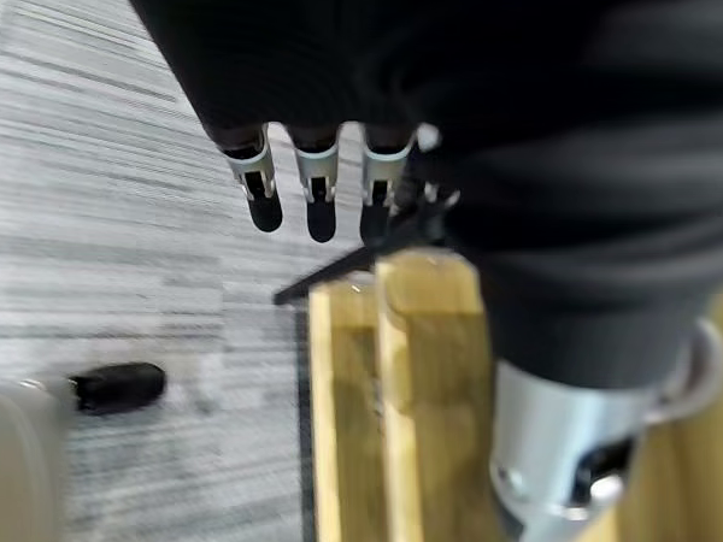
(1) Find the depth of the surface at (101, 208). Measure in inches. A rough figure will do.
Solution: 24
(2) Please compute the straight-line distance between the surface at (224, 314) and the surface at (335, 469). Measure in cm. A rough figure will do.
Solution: 31
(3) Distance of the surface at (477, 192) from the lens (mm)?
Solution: 61
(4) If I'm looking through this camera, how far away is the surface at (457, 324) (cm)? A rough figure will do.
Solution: 51
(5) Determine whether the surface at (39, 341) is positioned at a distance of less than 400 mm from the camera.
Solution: no
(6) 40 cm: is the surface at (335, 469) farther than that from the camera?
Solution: yes
